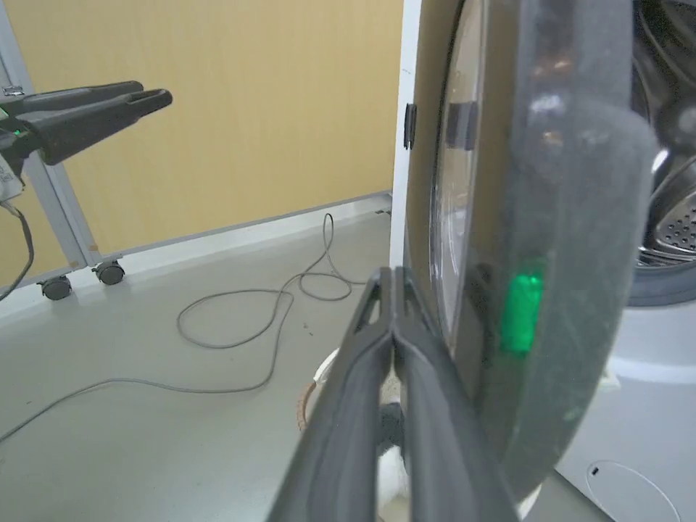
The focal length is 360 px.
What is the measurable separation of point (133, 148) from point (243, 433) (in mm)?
730

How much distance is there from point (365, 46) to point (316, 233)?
2.004ft

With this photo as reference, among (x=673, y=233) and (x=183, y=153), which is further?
(x=183, y=153)

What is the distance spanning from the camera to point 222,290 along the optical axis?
98.9 centimetres

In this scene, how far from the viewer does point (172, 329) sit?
0.862 meters

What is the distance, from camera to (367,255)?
1.132 meters

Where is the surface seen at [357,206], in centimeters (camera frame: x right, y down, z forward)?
(3.7, -20.8, 136.1)

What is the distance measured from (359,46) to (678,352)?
1.083 meters

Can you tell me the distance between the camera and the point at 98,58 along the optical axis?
0.810 m

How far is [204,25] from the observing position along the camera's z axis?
86.8 centimetres

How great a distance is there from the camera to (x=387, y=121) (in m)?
1.235

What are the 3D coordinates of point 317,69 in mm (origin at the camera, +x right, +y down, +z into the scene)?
(-85, -553, 1033)

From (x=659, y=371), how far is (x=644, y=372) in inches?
0.62

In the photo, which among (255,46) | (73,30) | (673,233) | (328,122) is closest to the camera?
(673,233)

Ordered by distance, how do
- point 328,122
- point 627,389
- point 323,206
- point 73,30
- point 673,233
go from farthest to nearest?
point 323,206 > point 328,122 > point 73,30 > point 673,233 > point 627,389

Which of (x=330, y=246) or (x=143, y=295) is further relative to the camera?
(x=330, y=246)

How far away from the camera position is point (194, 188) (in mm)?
1032

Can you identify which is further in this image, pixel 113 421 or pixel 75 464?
pixel 113 421

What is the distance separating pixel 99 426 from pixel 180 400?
129 mm

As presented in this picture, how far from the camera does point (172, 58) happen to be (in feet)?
2.865

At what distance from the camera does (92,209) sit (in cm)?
94.1

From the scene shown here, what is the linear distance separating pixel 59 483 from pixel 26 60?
0.805m

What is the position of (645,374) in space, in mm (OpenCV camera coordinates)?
(333, 128, 360)
